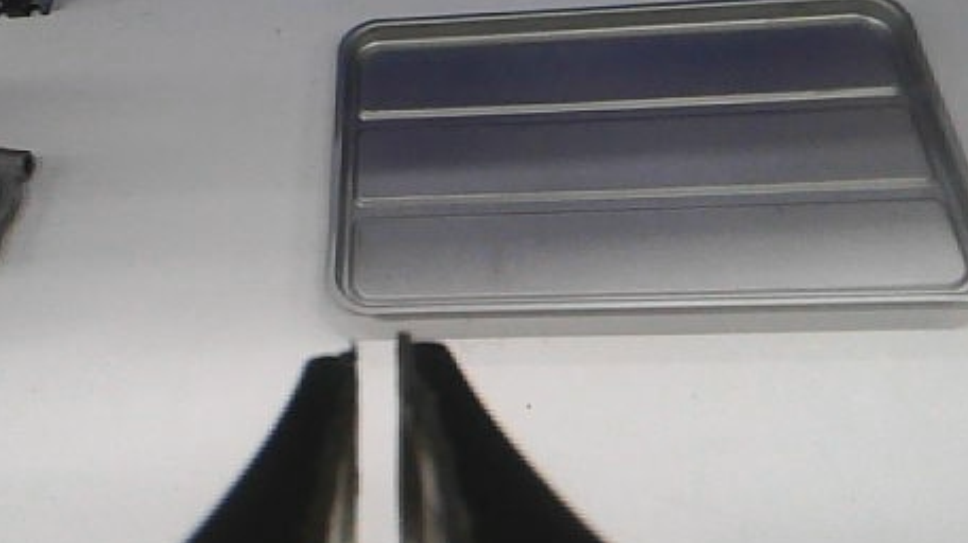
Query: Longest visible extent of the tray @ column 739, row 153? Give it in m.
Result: Looks like 0.232m.
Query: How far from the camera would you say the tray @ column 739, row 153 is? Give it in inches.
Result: The tray @ column 739, row 153 sits about 15.9in away.
